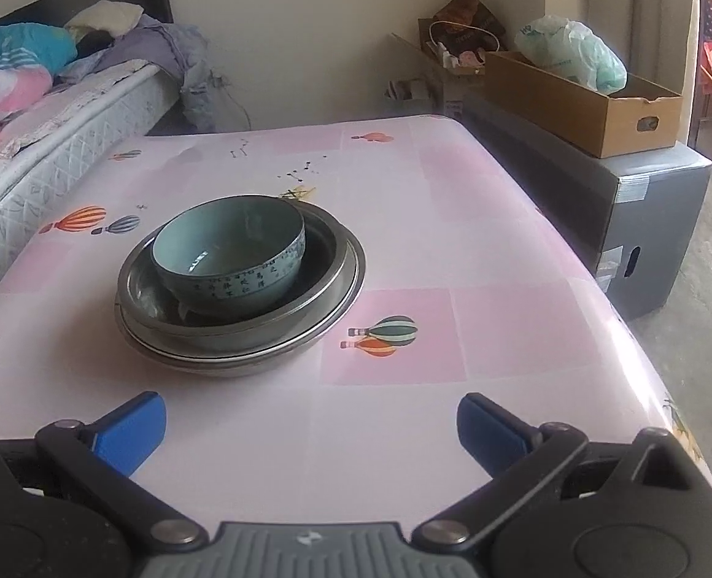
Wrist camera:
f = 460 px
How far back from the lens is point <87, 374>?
31.3 cm
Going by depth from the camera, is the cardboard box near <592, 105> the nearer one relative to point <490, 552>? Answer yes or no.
No
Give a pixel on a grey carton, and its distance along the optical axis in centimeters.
<628, 221>, 76.0 cm
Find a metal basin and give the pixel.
<334, 278>
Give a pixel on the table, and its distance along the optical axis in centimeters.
<426, 449>, 25.9 cm
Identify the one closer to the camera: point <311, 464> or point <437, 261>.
Point <311, 464>
